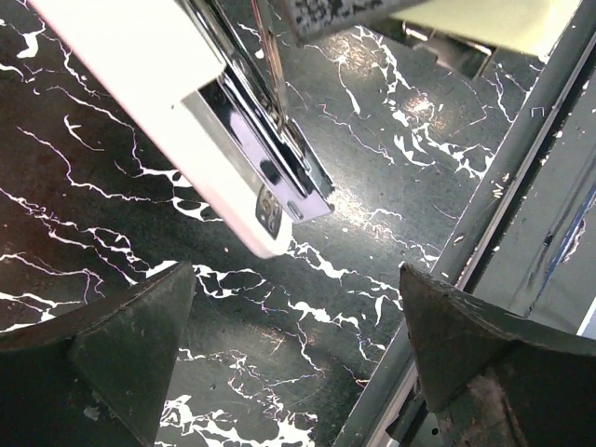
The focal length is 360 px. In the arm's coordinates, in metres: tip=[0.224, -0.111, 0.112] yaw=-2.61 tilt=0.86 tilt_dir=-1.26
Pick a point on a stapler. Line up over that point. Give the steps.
Stapler: at (172, 60)
Spot straight below the gripper: (258, 249)
Offset right in the image ~ -0.043 m
Offset up in the image ~ 0.058 m
Image right, in the arm's axes = (cos(yaw), sin(yaw)) = (cos(-2.61), sin(-2.61)) = (-0.862, -0.507)
Image up, in the arm's axes = (-sin(yaw), cos(yaw)) = (0.507, -0.862)
Move = offset right * image right + offset up * image up = -0.043 * (-0.862, -0.507) + 0.058 * (0.507, -0.862) = (0.066, -0.028) m
Target = tip + move = (0.224, -0.111) + (0.066, -0.028) = (0.290, -0.139) m
Length of the move = sqrt(0.066**2 + (-0.028)**2) = 0.072 m
Lined up already (within 0.02 m)? 0.072 >= 0.02, so no
